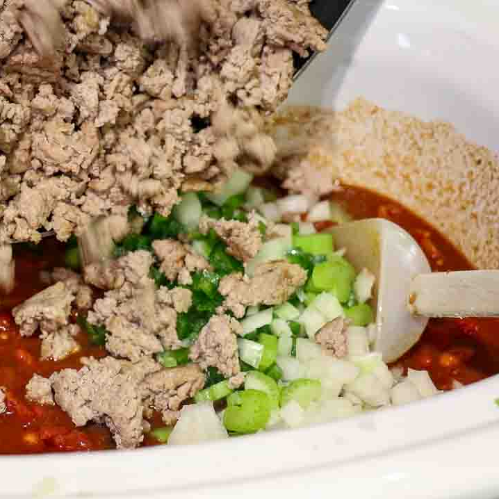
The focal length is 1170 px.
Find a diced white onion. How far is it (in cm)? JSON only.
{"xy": [197, 425], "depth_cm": 36.3}
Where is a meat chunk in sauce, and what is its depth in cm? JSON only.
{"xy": [118, 393], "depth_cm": 36.3}
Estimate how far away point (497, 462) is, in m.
0.291
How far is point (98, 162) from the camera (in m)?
0.365
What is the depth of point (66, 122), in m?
0.359
